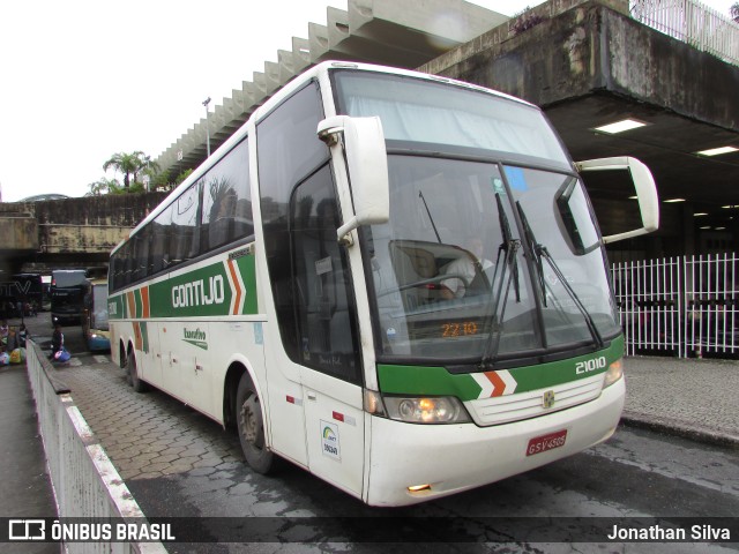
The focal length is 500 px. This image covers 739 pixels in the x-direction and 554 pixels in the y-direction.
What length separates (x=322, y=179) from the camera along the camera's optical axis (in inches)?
131

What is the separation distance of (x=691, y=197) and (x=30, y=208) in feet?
75.4

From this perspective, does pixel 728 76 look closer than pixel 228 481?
No

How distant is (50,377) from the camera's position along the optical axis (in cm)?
549

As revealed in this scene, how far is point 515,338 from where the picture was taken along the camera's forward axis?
10.3 feet

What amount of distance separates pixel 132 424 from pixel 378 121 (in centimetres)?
624

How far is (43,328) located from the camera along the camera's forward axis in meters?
33.2

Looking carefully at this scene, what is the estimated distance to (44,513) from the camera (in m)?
4.50

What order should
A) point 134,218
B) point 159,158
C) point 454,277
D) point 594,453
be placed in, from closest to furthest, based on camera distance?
point 454,277
point 594,453
point 134,218
point 159,158

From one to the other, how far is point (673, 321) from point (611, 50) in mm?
5380

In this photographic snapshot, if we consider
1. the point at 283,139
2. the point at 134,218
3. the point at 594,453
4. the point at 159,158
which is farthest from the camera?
the point at 159,158

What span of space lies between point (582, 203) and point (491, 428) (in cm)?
206

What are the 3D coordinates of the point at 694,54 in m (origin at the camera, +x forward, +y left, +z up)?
(8.20, -5.36, 3.67)

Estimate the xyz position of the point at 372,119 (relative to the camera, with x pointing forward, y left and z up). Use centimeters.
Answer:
(273, -2, 86)

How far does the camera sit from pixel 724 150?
33.3 feet

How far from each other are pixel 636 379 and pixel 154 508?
6.90 m

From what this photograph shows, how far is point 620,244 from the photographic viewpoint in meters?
17.4

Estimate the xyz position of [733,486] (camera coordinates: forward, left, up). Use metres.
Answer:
(4.05, -2.96, -1.70)

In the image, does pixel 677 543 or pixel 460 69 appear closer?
pixel 677 543

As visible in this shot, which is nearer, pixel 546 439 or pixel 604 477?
pixel 546 439

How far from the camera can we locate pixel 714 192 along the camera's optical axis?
1499 cm

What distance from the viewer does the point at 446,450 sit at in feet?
9.21

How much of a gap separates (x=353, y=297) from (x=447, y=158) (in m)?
1.17
